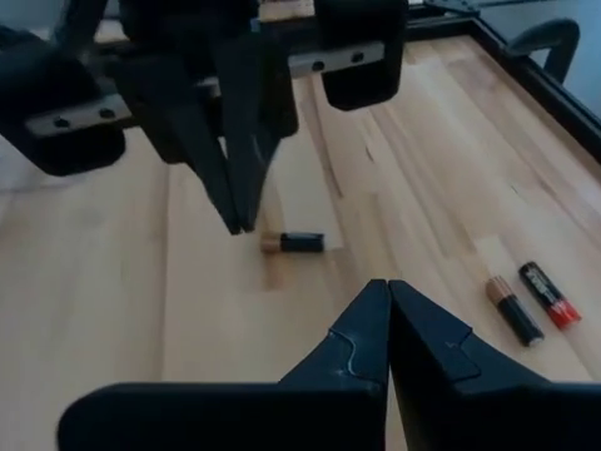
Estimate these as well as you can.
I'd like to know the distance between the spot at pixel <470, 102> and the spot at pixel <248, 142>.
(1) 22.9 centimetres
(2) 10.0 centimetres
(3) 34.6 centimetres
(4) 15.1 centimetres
(3) 34.6 centimetres
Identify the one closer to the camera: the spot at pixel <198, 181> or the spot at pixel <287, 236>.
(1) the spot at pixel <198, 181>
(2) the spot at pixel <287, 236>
(2) the spot at pixel <287, 236>
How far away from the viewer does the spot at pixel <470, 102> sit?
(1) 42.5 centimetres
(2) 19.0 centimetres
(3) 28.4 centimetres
(1) 42.5 centimetres
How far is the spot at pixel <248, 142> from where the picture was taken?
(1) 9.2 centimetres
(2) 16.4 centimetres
(2) 16.4 centimetres
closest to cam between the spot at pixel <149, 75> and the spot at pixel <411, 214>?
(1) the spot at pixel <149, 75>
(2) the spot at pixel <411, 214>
(1) the spot at pixel <149, 75>
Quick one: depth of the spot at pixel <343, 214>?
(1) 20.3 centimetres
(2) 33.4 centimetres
(2) 33.4 centimetres
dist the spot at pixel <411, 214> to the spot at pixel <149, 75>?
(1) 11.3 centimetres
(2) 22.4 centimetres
(2) 22.4 centimetres
